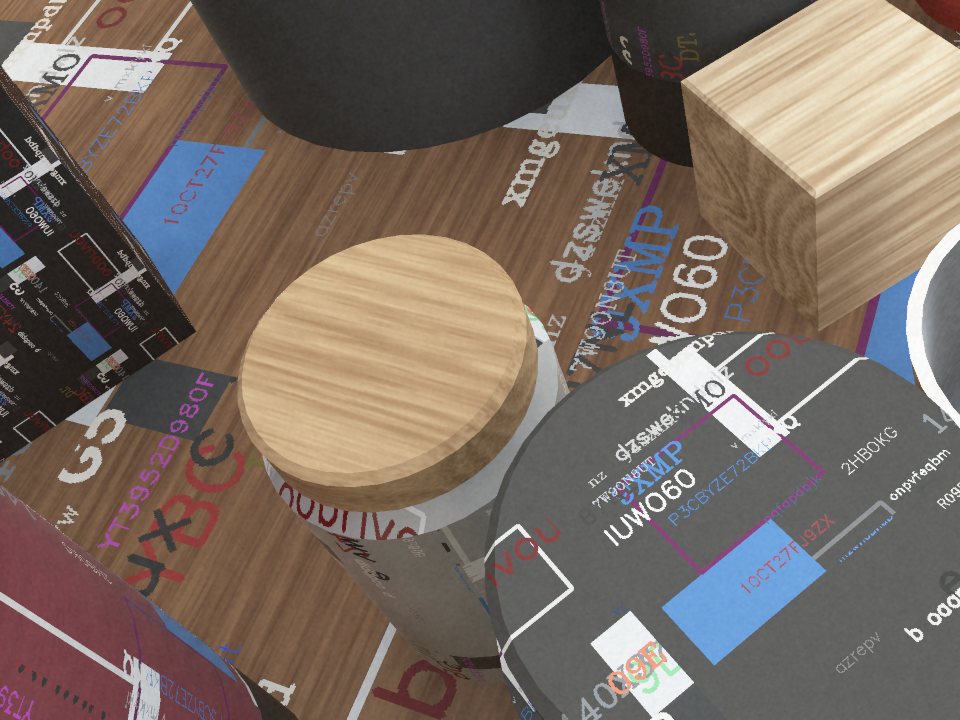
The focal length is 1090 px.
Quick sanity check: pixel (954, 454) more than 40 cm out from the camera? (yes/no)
no

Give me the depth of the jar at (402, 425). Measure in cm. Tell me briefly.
The jar at (402, 425) has a depth from the camera of 21.4 cm.

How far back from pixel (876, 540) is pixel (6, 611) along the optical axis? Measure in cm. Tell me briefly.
From the viewpoint, pixel (6, 611) is farther than pixel (876, 540) by approximately 3.9 cm.

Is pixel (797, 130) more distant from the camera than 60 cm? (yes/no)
no

